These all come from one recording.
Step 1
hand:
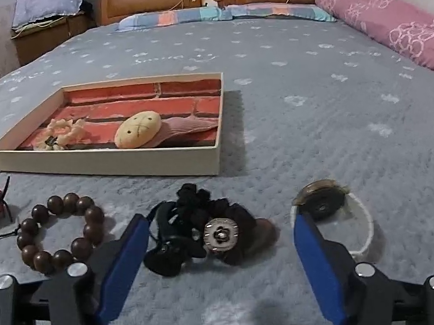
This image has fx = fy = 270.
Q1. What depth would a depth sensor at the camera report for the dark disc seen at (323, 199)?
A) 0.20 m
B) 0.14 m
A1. A

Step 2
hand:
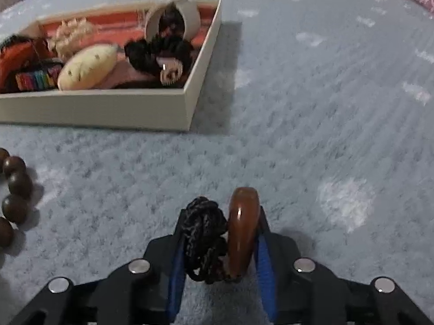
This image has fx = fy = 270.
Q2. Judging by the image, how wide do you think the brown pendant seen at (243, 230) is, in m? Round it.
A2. 0.01 m

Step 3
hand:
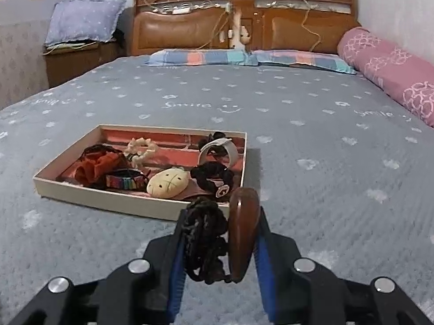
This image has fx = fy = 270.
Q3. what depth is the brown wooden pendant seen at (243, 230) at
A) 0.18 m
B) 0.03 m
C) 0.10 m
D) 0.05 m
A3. C

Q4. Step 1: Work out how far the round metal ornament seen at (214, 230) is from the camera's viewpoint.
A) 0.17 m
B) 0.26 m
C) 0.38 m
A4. A

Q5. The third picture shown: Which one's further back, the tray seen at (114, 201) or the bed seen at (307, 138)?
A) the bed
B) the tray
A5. A

